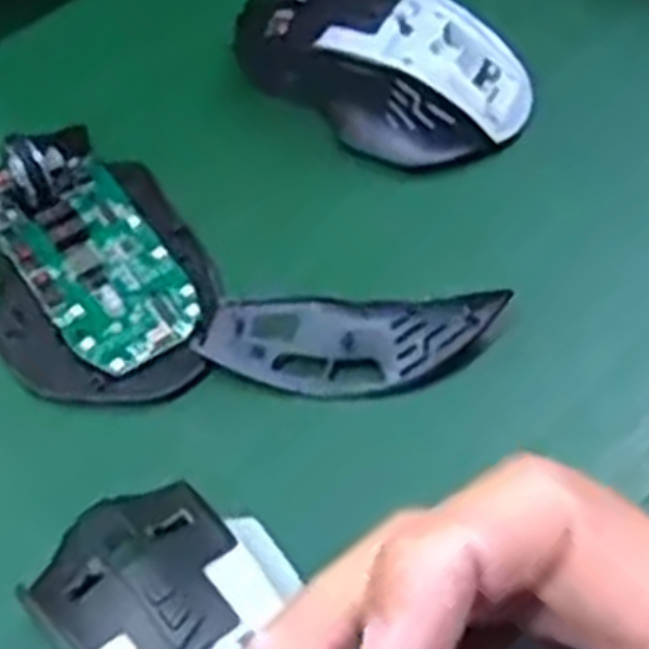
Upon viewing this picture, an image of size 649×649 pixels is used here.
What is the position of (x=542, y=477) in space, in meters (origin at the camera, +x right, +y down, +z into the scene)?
(0.034, 0.024, 0.189)

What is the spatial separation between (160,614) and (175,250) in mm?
144

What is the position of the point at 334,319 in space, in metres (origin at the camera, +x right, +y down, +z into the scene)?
(0.004, -0.002, 0.413)

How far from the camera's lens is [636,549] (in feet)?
0.614

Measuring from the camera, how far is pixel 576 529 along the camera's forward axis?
18.6 centimetres

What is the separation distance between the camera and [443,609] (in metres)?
0.178

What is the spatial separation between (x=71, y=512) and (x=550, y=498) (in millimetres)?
239

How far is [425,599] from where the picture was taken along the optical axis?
0.177 m

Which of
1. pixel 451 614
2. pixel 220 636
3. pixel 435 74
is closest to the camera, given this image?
pixel 451 614

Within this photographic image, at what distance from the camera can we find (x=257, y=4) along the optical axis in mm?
484

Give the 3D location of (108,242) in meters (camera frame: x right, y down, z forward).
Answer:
(-0.075, -0.029, 0.435)

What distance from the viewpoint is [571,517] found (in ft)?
0.611

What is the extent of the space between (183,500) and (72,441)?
0.172ft

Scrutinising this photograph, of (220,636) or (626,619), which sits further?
(220,636)

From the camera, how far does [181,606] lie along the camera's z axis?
0.339 metres

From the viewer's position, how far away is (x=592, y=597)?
0.612 feet

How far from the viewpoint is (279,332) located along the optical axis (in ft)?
1.352

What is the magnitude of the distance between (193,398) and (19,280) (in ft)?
0.254

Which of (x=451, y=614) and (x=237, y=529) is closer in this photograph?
(x=451, y=614)

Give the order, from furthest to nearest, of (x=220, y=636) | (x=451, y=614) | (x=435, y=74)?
(x=435, y=74)
(x=220, y=636)
(x=451, y=614)

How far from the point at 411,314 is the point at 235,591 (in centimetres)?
11.9

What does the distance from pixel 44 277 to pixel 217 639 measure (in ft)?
0.504
